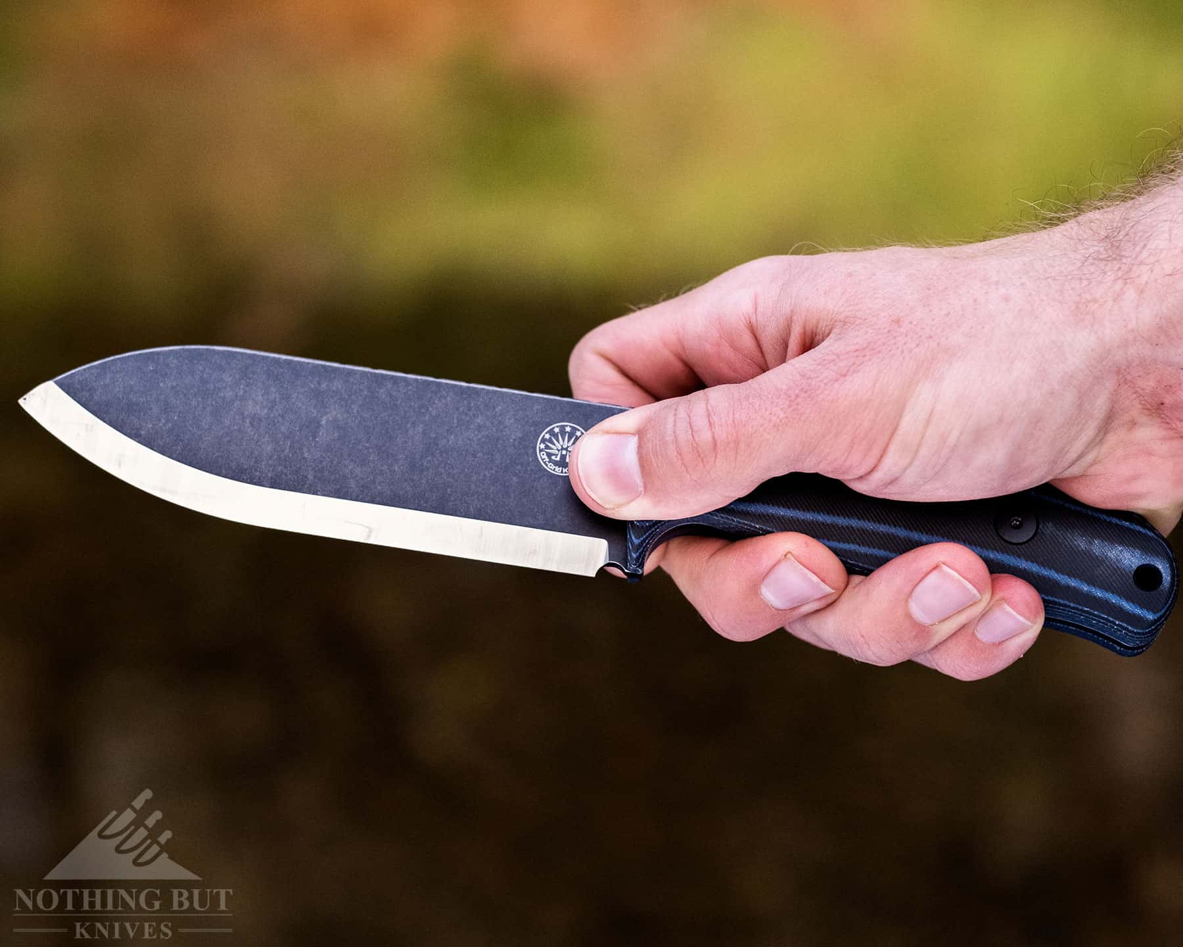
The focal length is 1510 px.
Which of the two, the surface at x=691, y=352 or the surface at x=956, y=446, is further from the camera? Return JSON. Answer: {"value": "surface at x=691, y=352"}
Distance of the fixed blade knife near x=526, y=486 from camera < 20 cm? Return JSON. Answer: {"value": false}
Judging from the image, how far is the fixed blade knife near x=526, y=486 from the surface at x=788, y=563? Measure in cm. A rough figure will do. Return JSON. Answer: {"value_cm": 6}
i need the depth for the surface at x=788, y=563
Measure in cm. A rough figure will do. Return JSON. Answer: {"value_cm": 34}
Give me the range from the camera to the surface at x=914, y=527. Measure in cm. A rough figure will do. Return JSON. Answer: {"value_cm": 34}
